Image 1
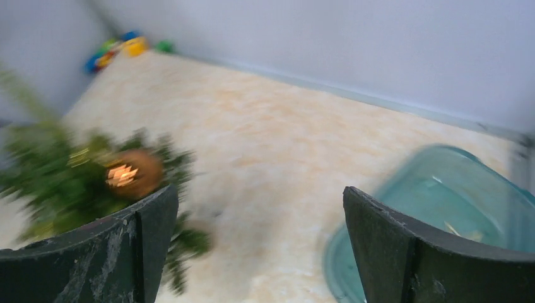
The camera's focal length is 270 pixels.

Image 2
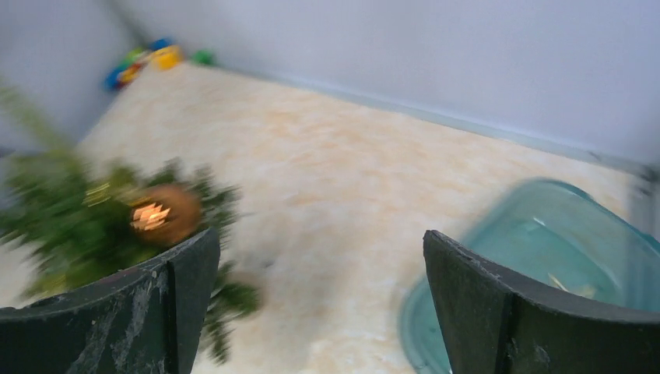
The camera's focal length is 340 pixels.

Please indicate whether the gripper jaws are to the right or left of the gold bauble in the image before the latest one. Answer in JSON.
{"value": "right"}

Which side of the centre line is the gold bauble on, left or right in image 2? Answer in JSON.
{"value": "left"}

